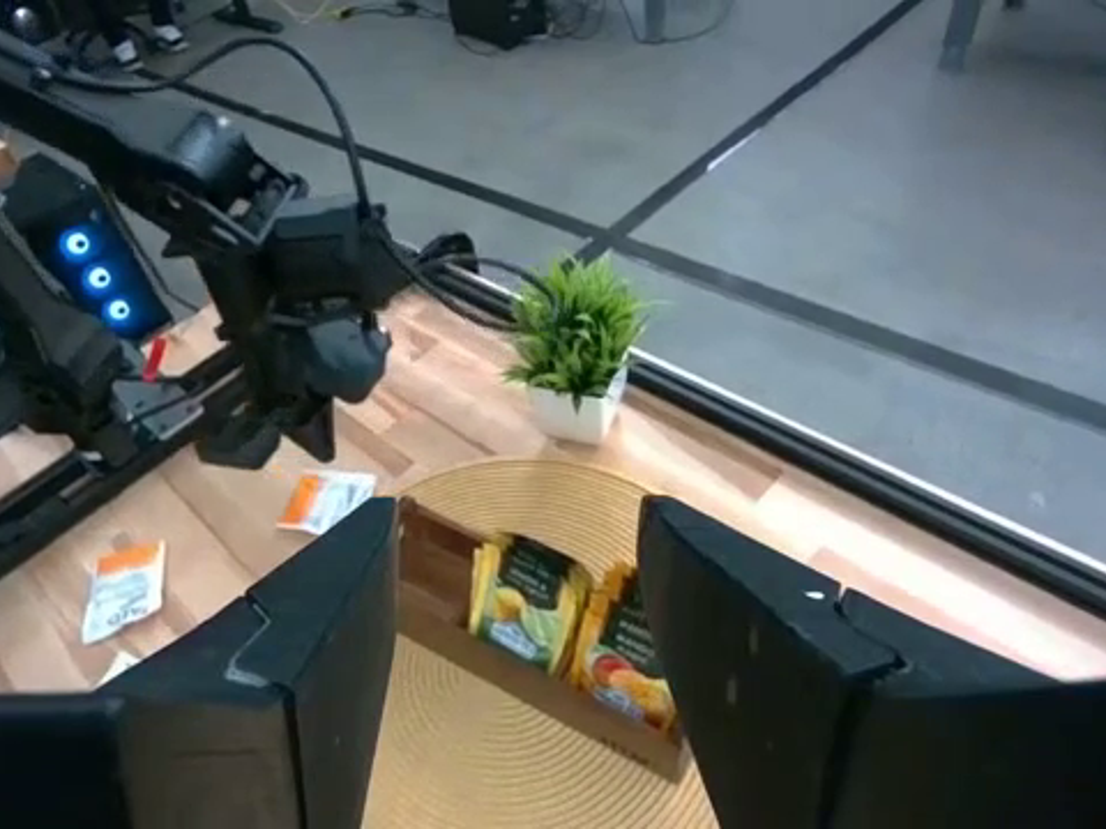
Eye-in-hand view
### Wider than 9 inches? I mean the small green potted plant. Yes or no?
No

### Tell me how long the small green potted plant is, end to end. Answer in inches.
5.8 inches

